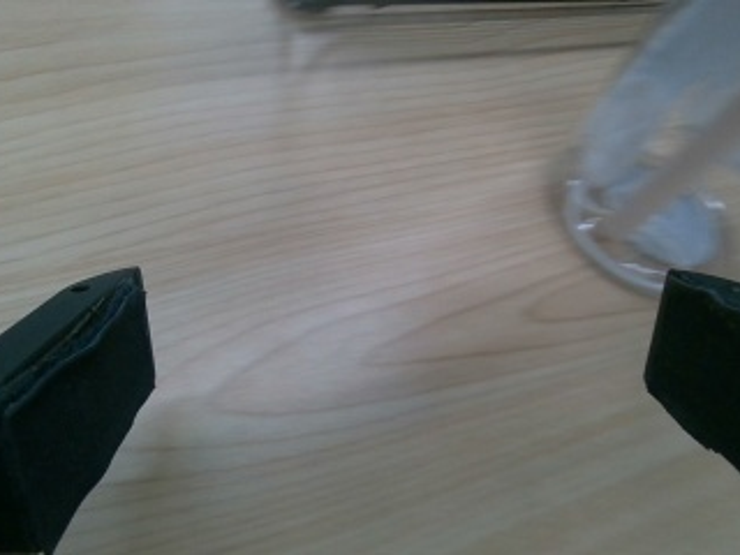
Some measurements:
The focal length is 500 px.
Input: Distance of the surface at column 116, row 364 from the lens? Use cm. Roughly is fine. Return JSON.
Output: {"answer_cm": 7}
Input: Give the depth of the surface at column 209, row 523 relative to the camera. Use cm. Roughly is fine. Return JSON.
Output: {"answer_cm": 10}
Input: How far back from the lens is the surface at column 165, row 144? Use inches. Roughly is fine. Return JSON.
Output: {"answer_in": 6}
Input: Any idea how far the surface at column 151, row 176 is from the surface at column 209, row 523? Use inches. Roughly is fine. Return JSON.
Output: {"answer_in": 4}
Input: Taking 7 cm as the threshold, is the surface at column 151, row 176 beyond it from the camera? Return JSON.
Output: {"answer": true}
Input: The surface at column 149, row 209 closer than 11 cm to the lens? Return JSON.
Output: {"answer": false}
